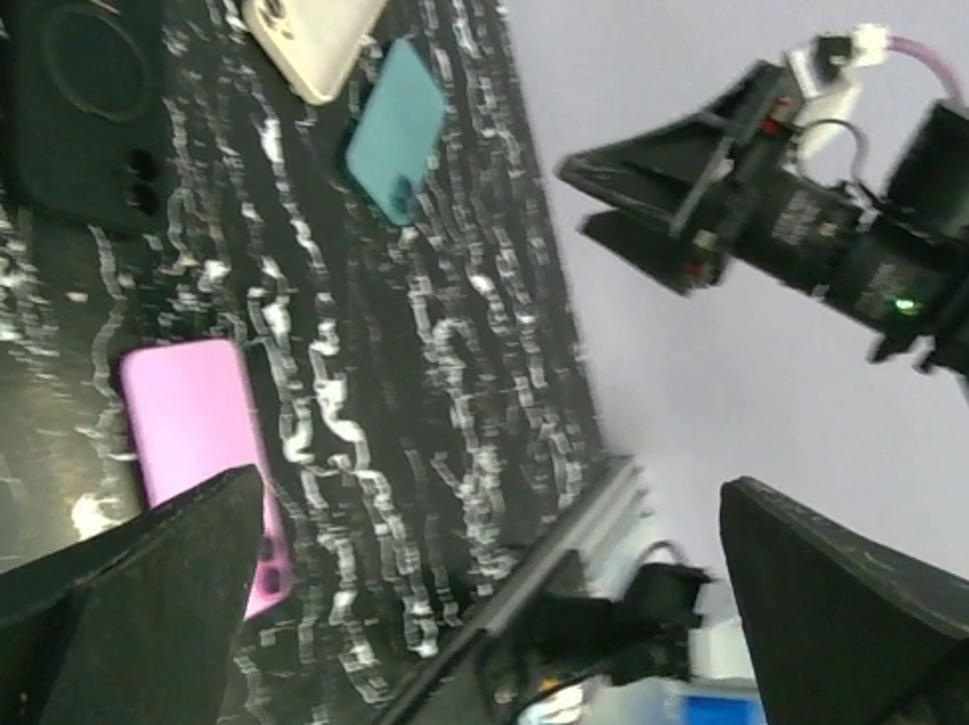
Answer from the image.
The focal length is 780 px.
Where's the purple phone near (190, 407) relative to the claw, left or right?
Answer:
left
In this image, how far are the gripper's fingertips from the dark phone case near (84, 64)?
Answer:
32.8 cm
Teleop check — nudging the hand 7 cm forward, would it still be short of the purple phone near (190, 407)? Yes or no?
Answer:
yes
